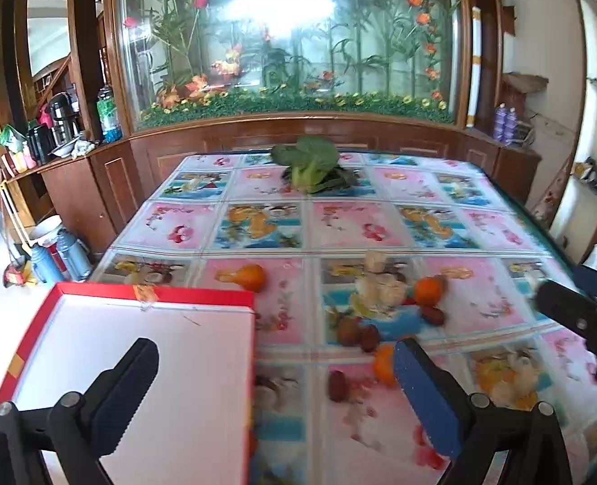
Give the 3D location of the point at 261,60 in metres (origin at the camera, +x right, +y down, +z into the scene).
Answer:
(-0.150, -0.858, 1.094)

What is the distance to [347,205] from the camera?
453 millimetres

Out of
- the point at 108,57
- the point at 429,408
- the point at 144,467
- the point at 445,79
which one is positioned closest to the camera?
the point at 429,408

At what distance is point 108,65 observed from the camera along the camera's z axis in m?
0.923

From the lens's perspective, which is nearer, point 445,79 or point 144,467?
point 144,467

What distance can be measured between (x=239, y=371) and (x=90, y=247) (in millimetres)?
1658

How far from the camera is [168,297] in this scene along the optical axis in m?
0.259

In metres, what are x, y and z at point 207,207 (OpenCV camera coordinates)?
(-0.152, -0.060, 0.450)

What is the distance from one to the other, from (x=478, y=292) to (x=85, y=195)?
5.339ft

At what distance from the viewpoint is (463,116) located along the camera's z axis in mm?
1203

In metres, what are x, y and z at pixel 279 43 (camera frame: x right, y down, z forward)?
(-0.067, -0.936, 1.052)

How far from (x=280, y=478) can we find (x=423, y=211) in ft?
1.447

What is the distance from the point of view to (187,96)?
3.713 feet

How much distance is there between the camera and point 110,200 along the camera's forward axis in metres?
1.220

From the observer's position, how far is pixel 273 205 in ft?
1.484

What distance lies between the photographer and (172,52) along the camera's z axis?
1.008 m

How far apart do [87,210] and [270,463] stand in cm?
158.5

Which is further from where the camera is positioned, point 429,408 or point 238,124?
point 238,124

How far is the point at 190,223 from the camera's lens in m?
0.412

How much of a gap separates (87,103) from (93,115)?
8.4cm

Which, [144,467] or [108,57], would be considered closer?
[144,467]

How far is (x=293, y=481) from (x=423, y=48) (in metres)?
1.647

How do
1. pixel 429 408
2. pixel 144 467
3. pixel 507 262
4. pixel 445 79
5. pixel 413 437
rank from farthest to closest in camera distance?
pixel 445 79, pixel 507 262, pixel 413 437, pixel 144 467, pixel 429 408
